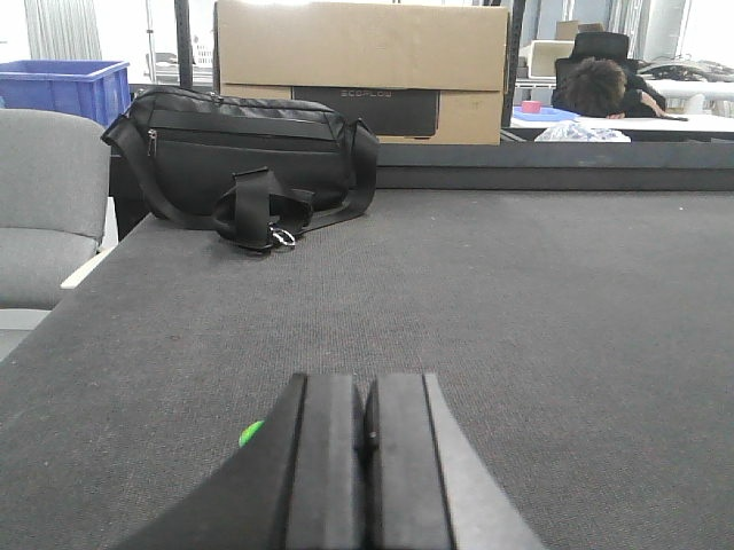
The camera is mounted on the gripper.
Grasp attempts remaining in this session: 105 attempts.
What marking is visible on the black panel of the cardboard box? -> The black panel bears the printed word "ECOFLOW".
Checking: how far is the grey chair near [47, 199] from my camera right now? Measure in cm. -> Approximately 109.1 cm
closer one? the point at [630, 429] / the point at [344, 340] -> The point at [630, 429]
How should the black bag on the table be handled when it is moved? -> The bag should be gripped securely and its loose strap kept clear so that it does not snag.
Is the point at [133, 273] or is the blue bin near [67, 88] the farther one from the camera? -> The blue bin near [67, 88]
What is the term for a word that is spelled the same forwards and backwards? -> Such a word is called a palindrome.
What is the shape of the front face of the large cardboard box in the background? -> Rectangular
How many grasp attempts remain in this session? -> There are 105 attempts remaining in this session.
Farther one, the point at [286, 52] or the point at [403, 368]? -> The point at [286, 52]
